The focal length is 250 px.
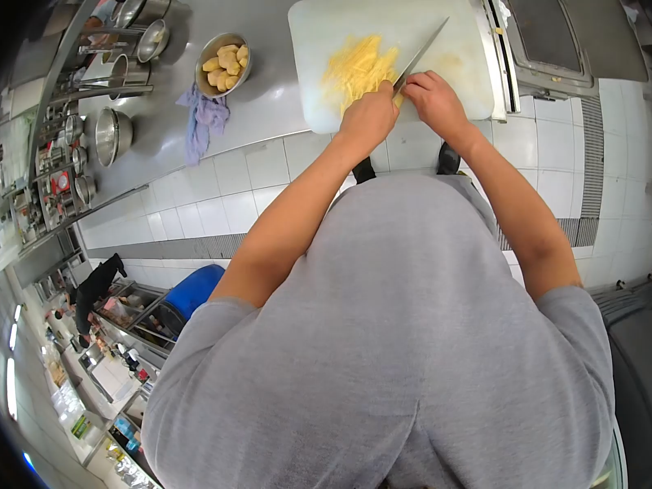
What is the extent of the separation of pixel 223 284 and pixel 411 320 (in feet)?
0.862

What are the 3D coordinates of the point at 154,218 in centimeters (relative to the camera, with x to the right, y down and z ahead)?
(-179.4, -26.6, 214.7)

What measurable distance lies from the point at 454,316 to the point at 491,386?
0.205 feet

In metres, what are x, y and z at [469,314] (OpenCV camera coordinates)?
(0.111, 0.055, 0.165)

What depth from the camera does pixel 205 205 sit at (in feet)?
6.184

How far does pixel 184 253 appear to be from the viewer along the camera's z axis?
7.407 feet

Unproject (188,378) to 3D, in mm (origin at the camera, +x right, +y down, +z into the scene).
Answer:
(-118, 112, 166)

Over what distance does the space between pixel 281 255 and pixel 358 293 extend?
0.559 feet

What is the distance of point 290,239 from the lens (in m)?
0.350

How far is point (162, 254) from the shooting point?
93.62 inches

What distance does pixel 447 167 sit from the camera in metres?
1.231

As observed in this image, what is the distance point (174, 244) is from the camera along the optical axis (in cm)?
224.3

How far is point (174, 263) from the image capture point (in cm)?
245.6

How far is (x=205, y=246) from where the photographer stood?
2.162 metres

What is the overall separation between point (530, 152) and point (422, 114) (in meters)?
1.203

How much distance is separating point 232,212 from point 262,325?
1.770 m

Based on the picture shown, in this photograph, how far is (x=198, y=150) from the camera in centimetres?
62.5
